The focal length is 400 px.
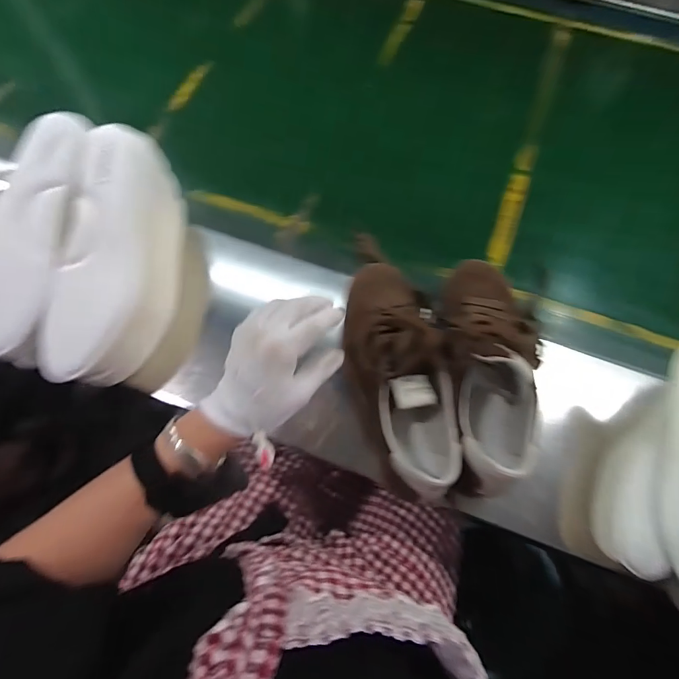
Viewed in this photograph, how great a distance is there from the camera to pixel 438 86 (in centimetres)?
74.8

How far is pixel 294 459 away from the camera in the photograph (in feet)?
1.76

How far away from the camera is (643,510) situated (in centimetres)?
38.8

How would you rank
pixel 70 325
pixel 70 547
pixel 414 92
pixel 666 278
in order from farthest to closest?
pixel 414 92 → pixel 666 278 → pixel 70 325 → pixel 70 547

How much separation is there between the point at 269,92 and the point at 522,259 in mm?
580

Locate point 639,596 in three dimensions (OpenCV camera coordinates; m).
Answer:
(0.412, 0.354, 0.556)

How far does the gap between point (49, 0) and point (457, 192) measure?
103.8 centimetres

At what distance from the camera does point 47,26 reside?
3.101 feet

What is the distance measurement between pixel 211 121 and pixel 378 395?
2.251 ft

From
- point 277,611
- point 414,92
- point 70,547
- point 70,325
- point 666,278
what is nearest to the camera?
point 277,611

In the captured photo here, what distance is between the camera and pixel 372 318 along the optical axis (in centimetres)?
43.3

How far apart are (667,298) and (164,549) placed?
72.0cm

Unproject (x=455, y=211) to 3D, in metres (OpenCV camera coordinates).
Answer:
(0.218, -0.240, 0.760)

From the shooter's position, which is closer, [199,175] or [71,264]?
[71,264]

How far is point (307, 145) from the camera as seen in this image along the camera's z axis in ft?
2.77

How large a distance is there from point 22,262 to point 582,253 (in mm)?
713

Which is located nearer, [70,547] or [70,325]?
[70,547]

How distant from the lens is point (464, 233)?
0.75 meters

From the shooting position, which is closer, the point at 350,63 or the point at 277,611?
the point at 277,611

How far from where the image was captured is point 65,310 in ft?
1.40

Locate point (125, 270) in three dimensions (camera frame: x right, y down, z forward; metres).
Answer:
(-0.230, -0.074, 0.434)

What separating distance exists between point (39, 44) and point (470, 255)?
3.621 ft

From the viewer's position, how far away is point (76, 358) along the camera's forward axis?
1.371ft
